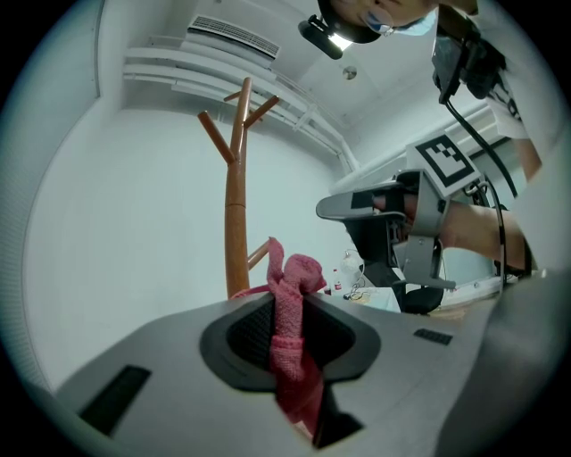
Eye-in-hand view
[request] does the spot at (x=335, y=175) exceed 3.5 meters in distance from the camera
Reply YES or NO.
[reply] NO.
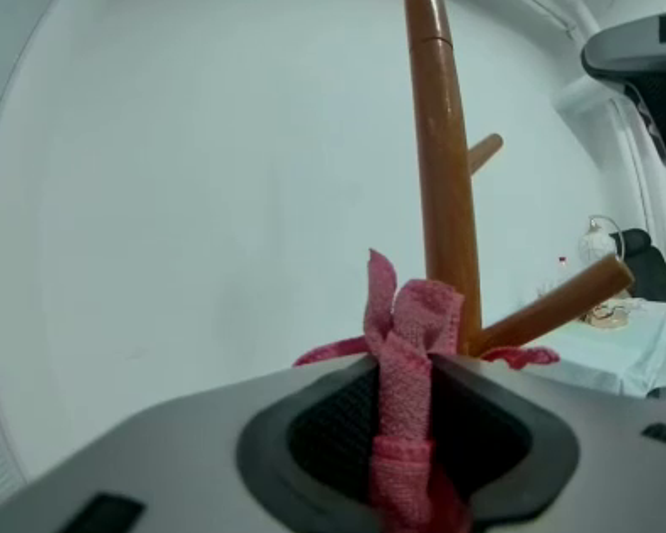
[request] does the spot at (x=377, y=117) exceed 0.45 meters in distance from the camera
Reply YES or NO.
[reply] YES.
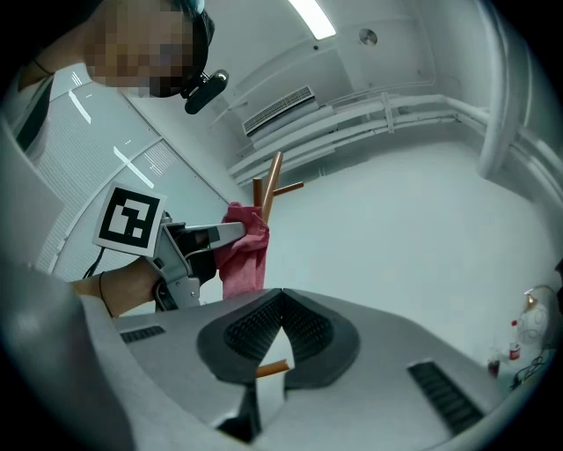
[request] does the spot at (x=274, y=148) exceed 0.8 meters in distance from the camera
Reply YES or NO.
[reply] YES.
